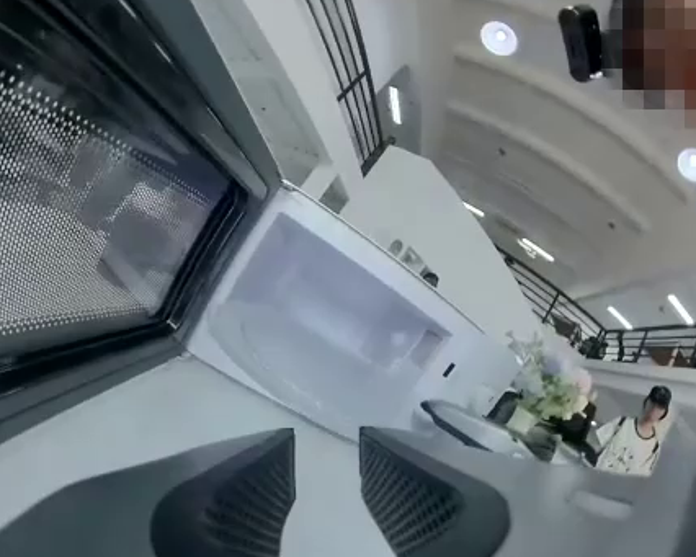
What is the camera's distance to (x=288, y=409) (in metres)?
0.311

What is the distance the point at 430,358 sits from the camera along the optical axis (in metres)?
0.335

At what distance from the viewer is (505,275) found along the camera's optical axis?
10.639ft

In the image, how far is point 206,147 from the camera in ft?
0.423

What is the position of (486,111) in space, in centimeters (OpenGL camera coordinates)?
(238.8, 295.0, -368.0)

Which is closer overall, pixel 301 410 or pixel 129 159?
pixel 129 159

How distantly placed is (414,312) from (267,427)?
24.5 centimetres

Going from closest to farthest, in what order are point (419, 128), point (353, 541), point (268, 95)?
point (353, 541) → point (268, 95) → point (419, 128)

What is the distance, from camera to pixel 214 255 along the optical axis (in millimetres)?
223

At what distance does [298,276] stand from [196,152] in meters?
0.182

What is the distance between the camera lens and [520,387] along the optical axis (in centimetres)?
42.8

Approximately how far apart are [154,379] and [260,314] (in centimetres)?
14.6

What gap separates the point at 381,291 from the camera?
311mm

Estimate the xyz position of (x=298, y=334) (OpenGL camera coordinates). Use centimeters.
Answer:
(-6.5, -7.2, -31.0)

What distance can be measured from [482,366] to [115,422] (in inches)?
16.80

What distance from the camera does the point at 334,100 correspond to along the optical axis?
2622 millimetres

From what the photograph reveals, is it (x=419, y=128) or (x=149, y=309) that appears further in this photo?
(x=419, y=128)
